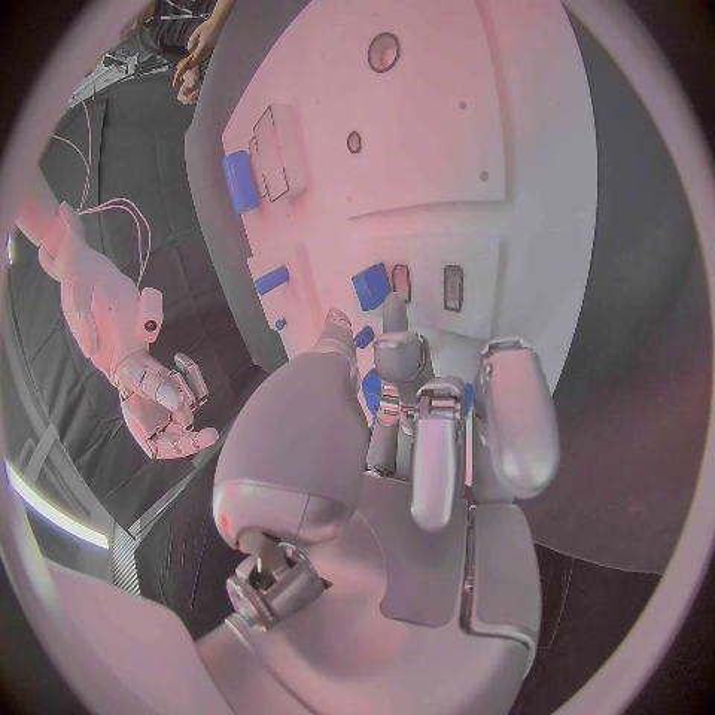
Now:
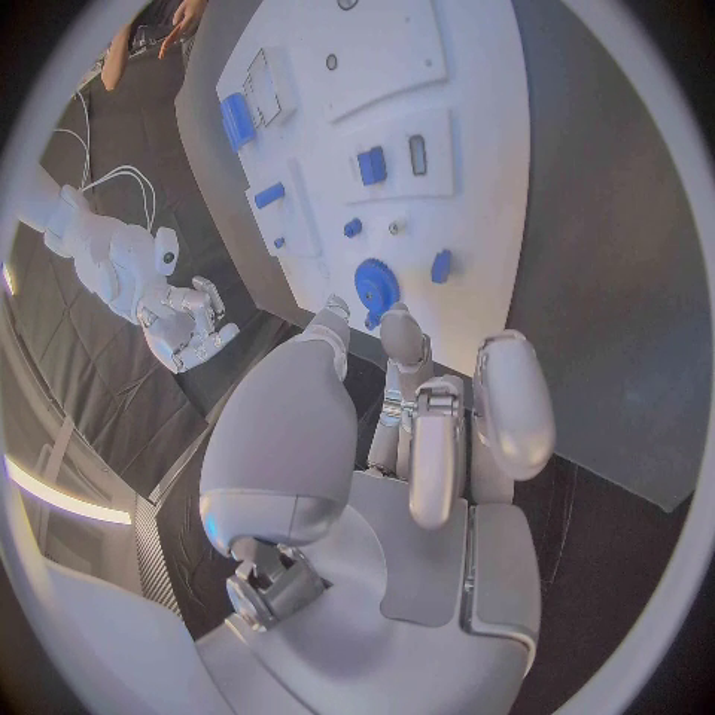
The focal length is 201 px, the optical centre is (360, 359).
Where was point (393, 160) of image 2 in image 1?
[422, 285]
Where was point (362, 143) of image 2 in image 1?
[384, 255]
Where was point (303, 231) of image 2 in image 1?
[307, 323]
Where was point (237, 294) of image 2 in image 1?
[234, 339]
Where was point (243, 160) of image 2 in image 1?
[246, 225]
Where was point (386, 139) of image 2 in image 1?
[415, 258]
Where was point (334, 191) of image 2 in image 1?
[345, 293]
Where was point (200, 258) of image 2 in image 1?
[199, 298]
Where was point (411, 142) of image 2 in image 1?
[447, 272]
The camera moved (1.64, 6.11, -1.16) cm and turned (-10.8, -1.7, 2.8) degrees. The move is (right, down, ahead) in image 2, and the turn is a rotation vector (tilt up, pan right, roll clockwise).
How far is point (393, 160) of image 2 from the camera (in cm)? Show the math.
In image 1: (422, 285)
Lens distortion: too large to triangulate
Depth by eye ~ 12.9 cm
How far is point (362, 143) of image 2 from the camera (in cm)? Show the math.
In image 1: (384, 255)
Lens distortion: too large to triangulate
Depth by eye ~ 13.3 cm
